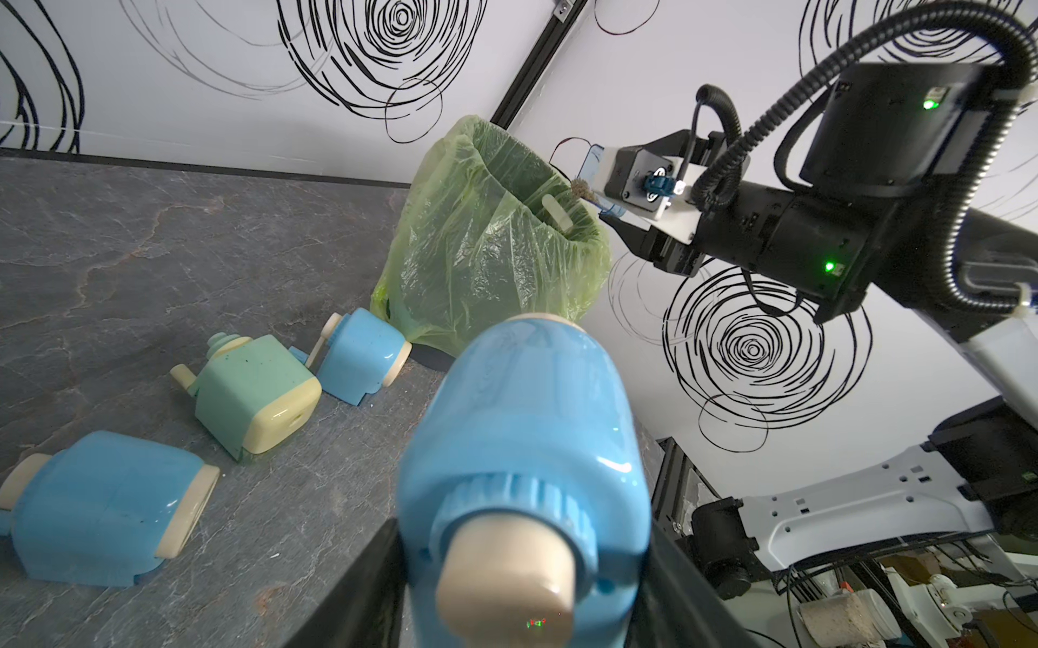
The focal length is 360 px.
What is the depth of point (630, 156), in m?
0.232
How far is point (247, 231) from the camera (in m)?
0.434
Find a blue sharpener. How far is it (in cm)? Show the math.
Pixel: (522, 420)
Endpoints: (398, 480), (645, 480)
Size in pixels = 645 - 398 = 247 px
Physical size ≈ 5.1 cm
Distance = focal length * physical size / size in pixels = 360 * 5.1 / 247 = 7.4 cm
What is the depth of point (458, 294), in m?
0.332
